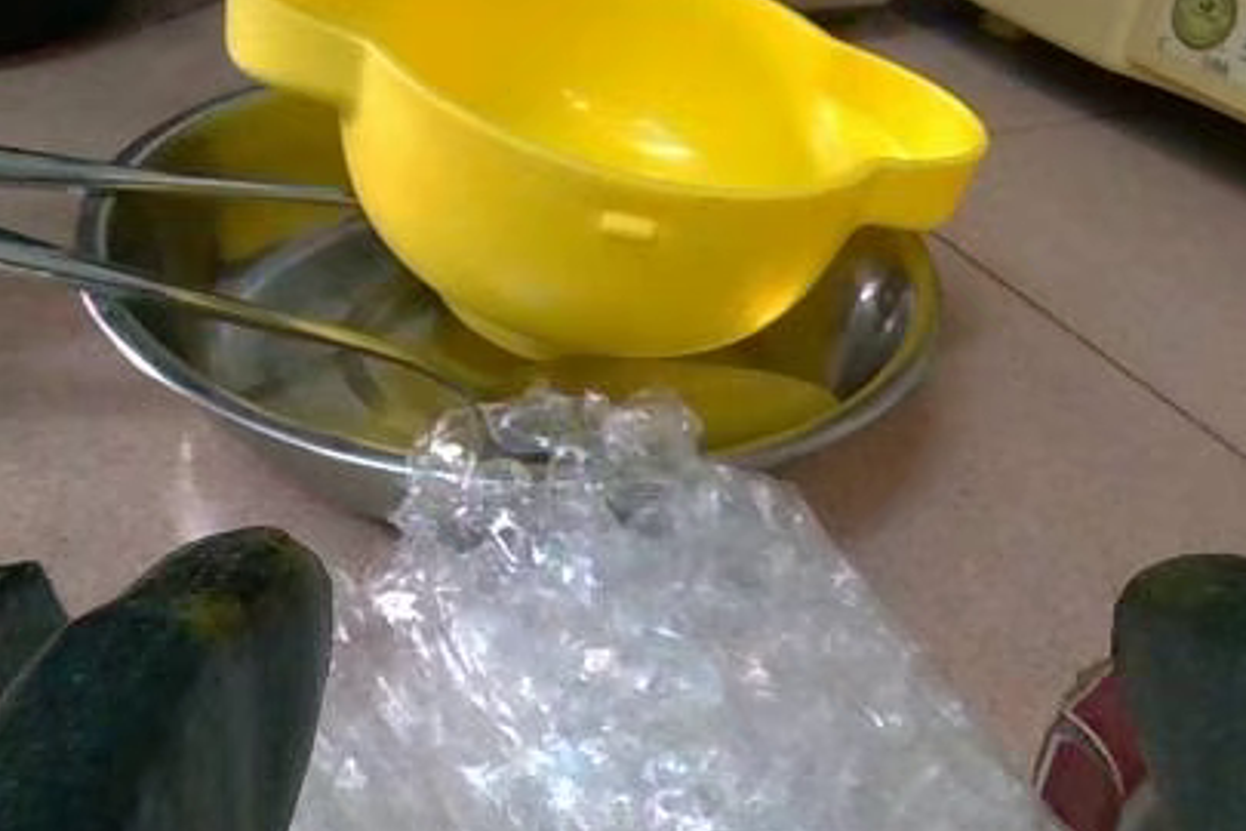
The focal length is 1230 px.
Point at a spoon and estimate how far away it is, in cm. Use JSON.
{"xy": [742, 404], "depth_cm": 23.8}
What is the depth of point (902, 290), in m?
0.244
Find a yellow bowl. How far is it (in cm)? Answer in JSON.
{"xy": [604, 229], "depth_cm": 20.4}
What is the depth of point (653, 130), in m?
0.288
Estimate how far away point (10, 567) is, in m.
0.201
